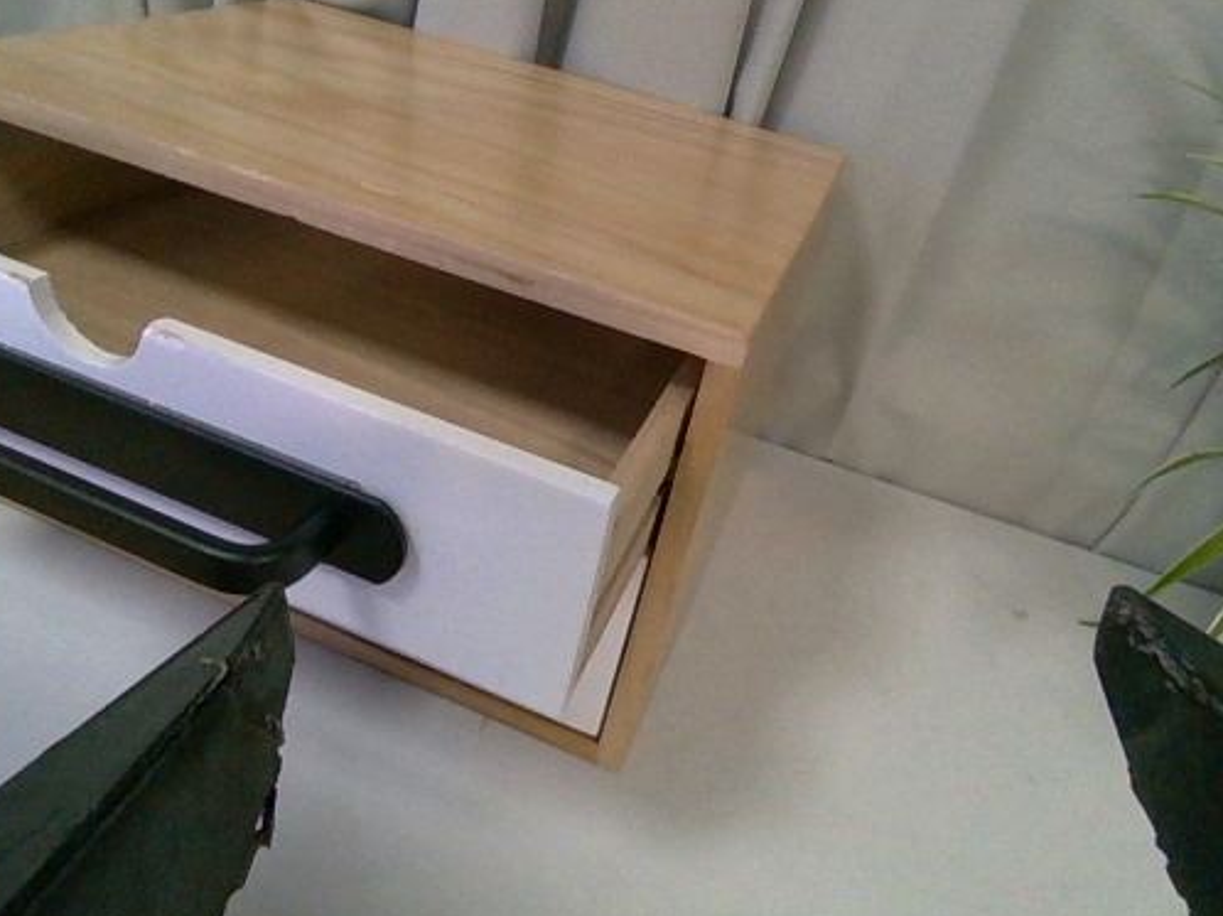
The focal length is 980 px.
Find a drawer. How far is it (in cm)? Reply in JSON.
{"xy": [534, 524], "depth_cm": 24.7}
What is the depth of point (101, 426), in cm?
27.7
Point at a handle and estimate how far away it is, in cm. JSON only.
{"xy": [315, 519], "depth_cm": 25.7}
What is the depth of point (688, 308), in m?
0.309
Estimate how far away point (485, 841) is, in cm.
37.1
